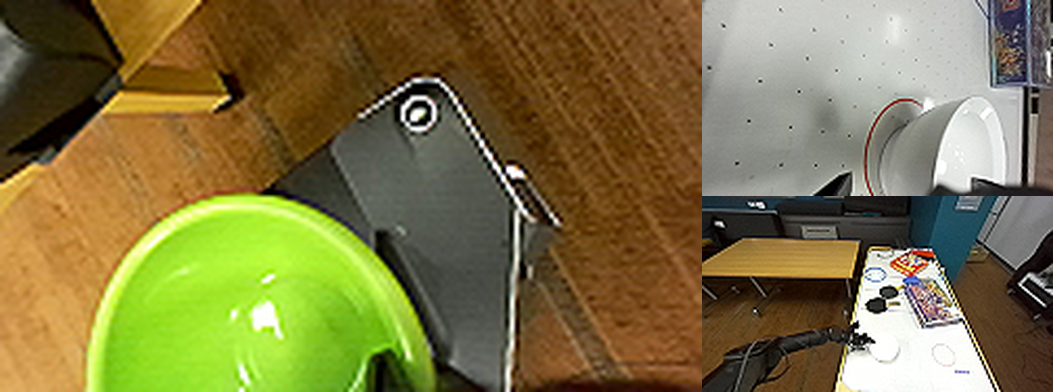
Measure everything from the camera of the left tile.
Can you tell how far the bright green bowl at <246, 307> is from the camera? The bright green bowl at <246, 307> sits about 16.1 centimeters away.
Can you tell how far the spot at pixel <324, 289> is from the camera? The spot at pixel <324, 289> sits about 14.9 centimeters away.
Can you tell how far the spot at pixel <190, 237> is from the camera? The spot at pixel <190, 237> sits about 14.1 centimeters away.
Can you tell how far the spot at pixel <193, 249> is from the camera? The spot at pixel <193, 249> sits about 14.5 centimeters away.
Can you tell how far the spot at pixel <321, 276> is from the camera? The spot at pixel <321, 276> sits about 14.8 centimeters away.
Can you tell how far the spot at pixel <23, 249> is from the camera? The spot at pixel <23, 249> sits about 186.3 centimeters away.
